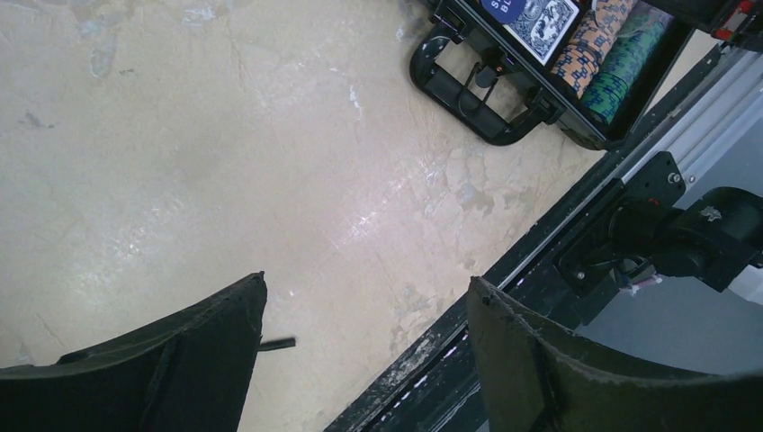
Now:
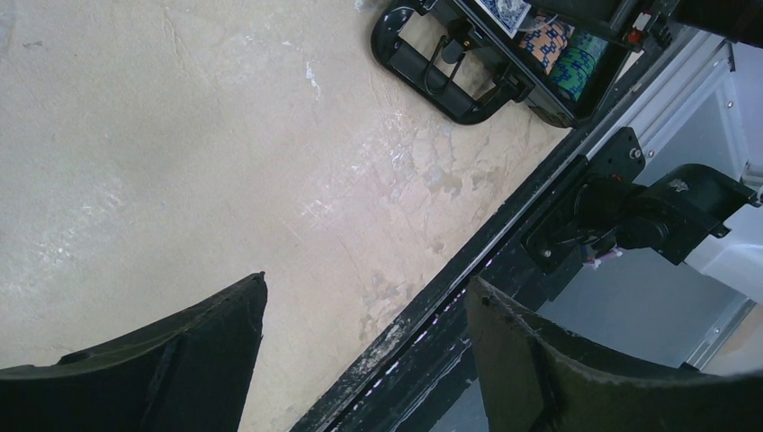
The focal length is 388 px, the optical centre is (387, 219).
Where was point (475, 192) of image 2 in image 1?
[507, 211]
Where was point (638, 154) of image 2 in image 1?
[677, 178]
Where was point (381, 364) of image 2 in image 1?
[410, 378]
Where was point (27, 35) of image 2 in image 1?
[124, 64]
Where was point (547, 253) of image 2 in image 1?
[580, 275]
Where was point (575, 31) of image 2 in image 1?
[607, 57]
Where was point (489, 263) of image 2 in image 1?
[520, 282]
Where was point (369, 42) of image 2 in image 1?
[408, 68]
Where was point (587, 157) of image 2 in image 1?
[623, 181]
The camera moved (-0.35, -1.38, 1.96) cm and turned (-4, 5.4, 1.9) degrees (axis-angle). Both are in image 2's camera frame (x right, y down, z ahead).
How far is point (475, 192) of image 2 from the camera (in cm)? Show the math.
Match in image 1: (507, 211)
Lens distortion: small
With the camera's turn undone = (507, 211) rotated by (4, -5.4, -1.9) degrees = (468, 181)
Parallax in y = 181 - 192 = -11 px
Pixels from centre = 181 - 219 = -38 px
Depth = (focal length * move down - pixels from centre * move ahead) / parallax = (388 * (-1.38) - (-38) * 1.96) / (-11) = (-535.44 - (-74.48)) / (-11) = -460.96 / (-11) = 41.9 cm
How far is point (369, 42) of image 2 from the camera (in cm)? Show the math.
Match in image 1: (408, 68)
Lens distortion: small
With the camera's turn undone = (408, 68) rotated by (4, -5.4, -1.9) degrees = (366, 36)
Parallax in y = 36 - 42 = -6 px, too small to triangulate
Depth by eye: about 32.3 cm
